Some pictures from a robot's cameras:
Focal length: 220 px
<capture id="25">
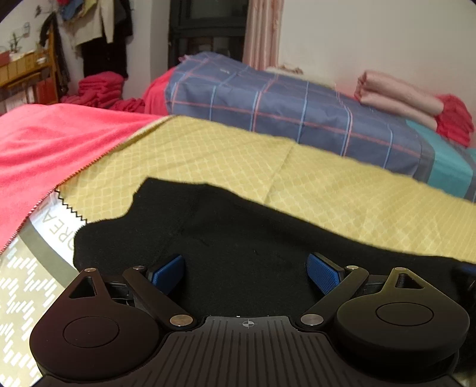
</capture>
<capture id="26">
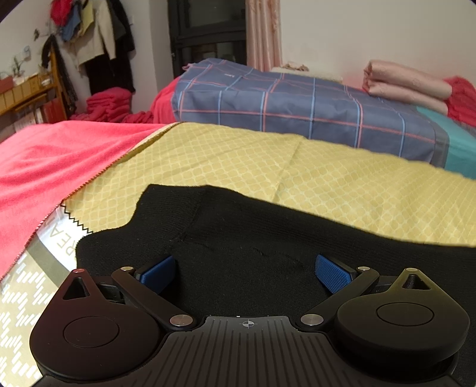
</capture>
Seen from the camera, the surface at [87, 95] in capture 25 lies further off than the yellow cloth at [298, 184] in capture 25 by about 992 mm.
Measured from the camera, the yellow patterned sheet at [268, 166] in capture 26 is 259 mm away.
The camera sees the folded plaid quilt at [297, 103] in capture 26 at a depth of 694 mm.
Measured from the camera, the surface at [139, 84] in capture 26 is 1549 mm away.
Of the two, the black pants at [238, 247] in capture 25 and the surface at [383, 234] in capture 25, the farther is the surface at [383, 234] in capture 25.
